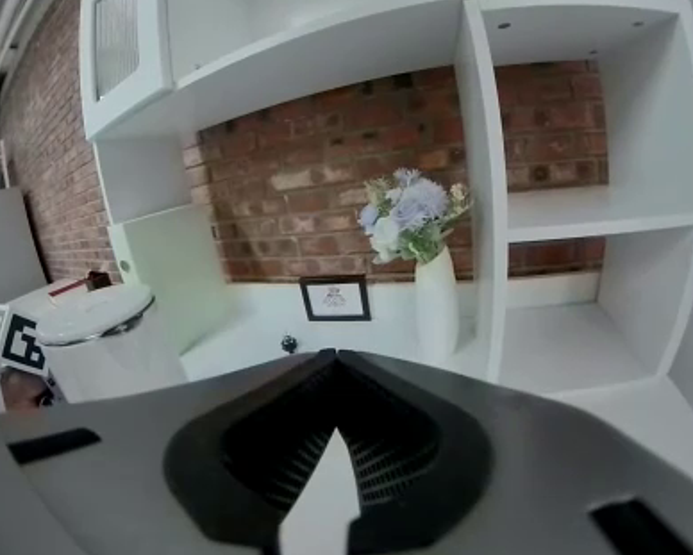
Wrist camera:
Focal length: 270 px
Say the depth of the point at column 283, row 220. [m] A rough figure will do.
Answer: Approx. 0.70 m
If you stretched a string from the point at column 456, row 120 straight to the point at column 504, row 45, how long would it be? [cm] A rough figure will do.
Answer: Approx. 22 cm
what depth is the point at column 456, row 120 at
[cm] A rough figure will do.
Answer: Approx. 48 cm
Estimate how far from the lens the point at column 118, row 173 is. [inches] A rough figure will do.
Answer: Approx. 18 in
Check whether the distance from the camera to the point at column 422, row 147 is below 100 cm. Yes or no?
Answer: Yes
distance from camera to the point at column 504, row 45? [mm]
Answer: Approx. 259 mm
